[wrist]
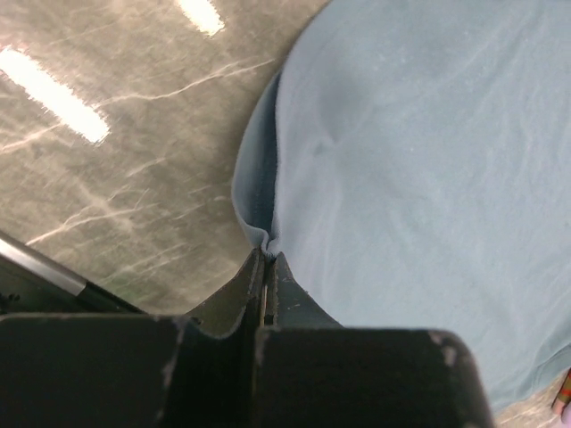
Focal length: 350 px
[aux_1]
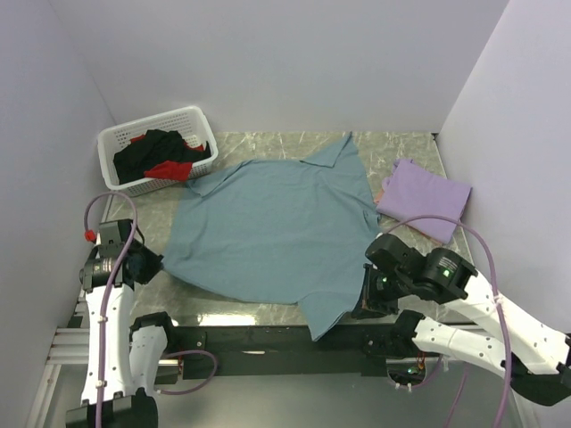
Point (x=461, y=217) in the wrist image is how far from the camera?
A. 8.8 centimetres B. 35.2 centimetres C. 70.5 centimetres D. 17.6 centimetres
B.

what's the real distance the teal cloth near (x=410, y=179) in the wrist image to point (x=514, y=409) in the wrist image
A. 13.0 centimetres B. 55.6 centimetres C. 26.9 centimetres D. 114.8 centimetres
B.

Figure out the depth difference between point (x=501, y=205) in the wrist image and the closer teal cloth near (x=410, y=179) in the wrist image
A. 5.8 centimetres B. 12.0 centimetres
A.

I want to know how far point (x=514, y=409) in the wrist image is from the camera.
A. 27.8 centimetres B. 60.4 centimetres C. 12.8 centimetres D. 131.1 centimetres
B.

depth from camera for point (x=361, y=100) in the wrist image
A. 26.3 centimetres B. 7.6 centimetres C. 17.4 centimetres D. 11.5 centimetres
A.

